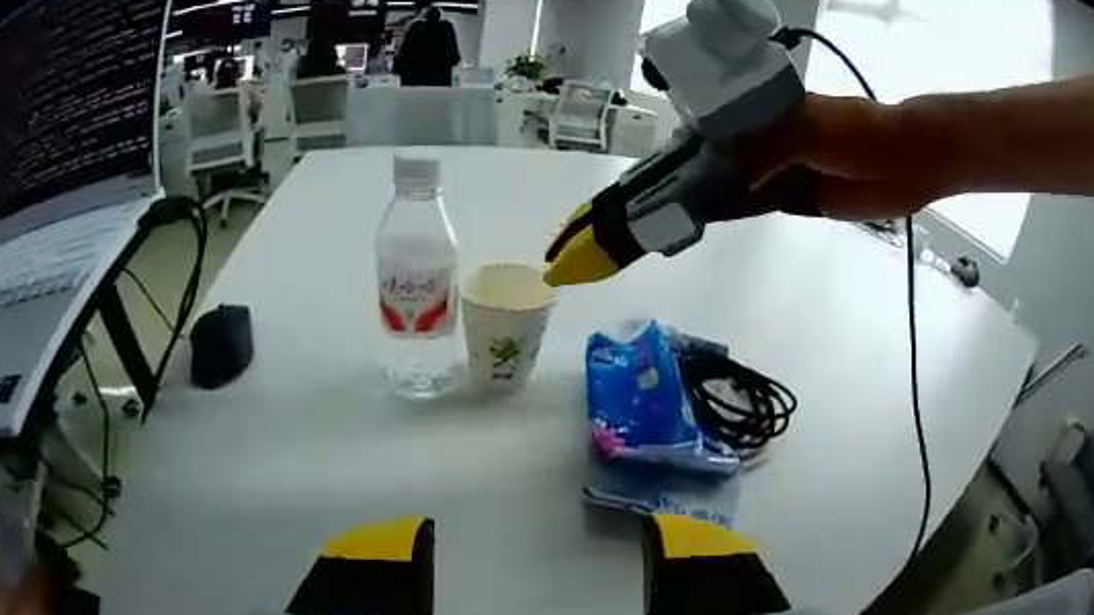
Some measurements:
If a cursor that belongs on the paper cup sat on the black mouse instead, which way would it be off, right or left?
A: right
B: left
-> B
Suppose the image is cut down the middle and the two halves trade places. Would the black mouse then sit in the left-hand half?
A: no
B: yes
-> A
